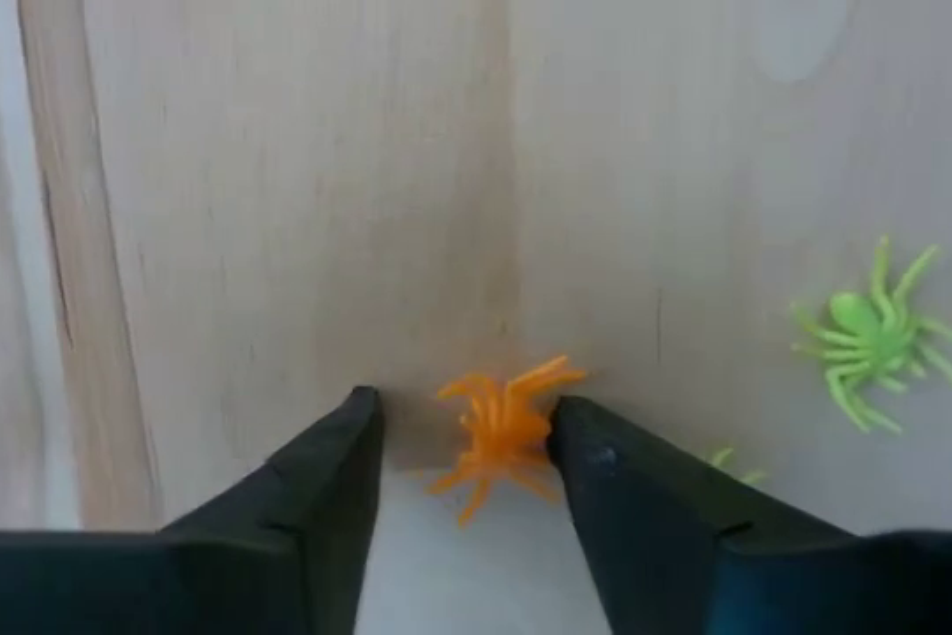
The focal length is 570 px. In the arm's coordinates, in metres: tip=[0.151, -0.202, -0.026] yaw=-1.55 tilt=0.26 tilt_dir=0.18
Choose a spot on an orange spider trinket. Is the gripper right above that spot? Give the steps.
Orange spider trinket: pixel (501, 429)
Where the gripper would land: (479, 422)
Offset right in the picture: about 0.003 m
Offset up in the picture: about 0.001 m
Picture right, in the arm's axes = (cos(yaw), sin(yaw)) = (cos(-1.55), sin(-1.55)) = (0.021, -1.000)
Picture up, in the arm's axes = (-sin(yaw), cos(yaw)) = (1.000, 0.021)
Move = offset right * picture right + offset up * picture up = 0.003 * (0.021, -1.000) + 0.001 * (1.000, 0.021) = (0.001, -0.003) m
Goal = tip + move = (0.151, -0.202) + (0.001, -0.003) = (0.152, -0.205) m
Distance to move = sqrt(0.001^2 + (-0.003)^2) = 0.003 m
Lined up (within 0.02 m)? 0.003 < 0.02, so yes
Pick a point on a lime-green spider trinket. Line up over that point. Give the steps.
Lime-green spider trinket: pixel (873, 336)
Where the gripper would land: (479, 422)
Offset right in the picture: about 0.067 m
Offset up in the picture: about 0.018 m
Picture right, in the arm's axes = (cos(yaw), sin(yaw)) = (cos(-1.55), sin(-1.55)) = (0.021, -1.000)
Picture up, in the arm's axes = (-sin(yaw), cos(yaw)) = (1.000, 0.021)
Move = offset right * picture right + offset up * picture up = 0.067 * (0.021, -1.000) + 0.018 * (1.000, 0.021) = (0.019, -0.067) m
Goal = tip + move = (0.151, -0.202) + (0.019, -0.067) = (0.170, -0.269) m
Distance to move = sqrt(0.019^2 + (-0.067)^2) = 0.070 m
Lined up to begin with (within 0.02 m)? 0.070 >= 0.02, so no
